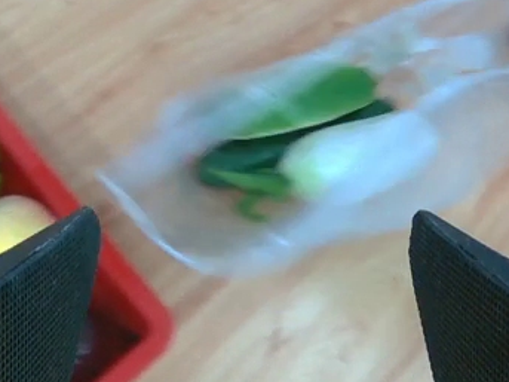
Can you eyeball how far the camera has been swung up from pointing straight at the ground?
20 deg
